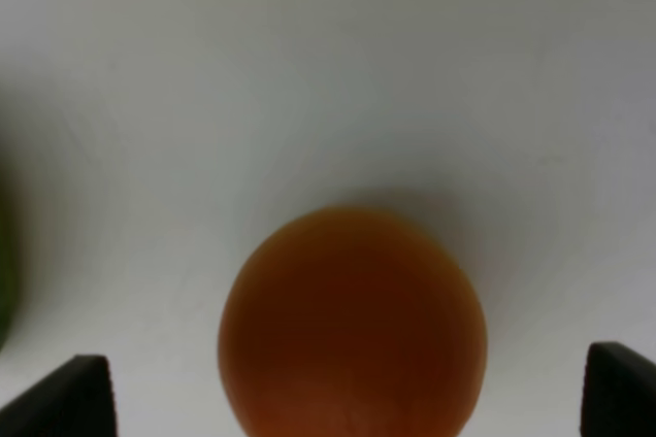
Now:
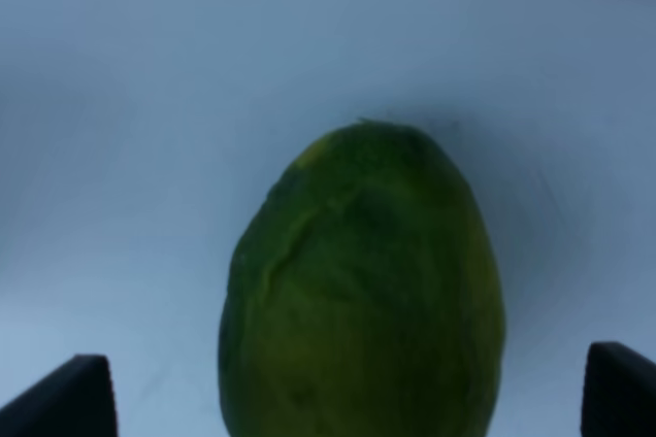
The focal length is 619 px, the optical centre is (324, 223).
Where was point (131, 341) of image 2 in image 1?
out of view
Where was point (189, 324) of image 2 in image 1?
out of view
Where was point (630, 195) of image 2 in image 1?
[165, 113]
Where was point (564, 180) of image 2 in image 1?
[105, 107]
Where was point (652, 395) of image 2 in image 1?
on the gripper
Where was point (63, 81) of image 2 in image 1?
out of view
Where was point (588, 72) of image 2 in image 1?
[104, 2]
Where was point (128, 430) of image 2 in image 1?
out of view
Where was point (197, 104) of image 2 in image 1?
out of view
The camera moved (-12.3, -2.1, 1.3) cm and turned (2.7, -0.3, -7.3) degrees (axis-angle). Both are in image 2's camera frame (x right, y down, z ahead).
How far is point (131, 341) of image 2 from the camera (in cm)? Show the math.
Match in image 1: out of view, so can't triangulate
Depth ≈ 18.3 cm
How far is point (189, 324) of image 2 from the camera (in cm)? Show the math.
Match in image 1: out of view, so can't triangulate
Depth ≈ 18.2 cm
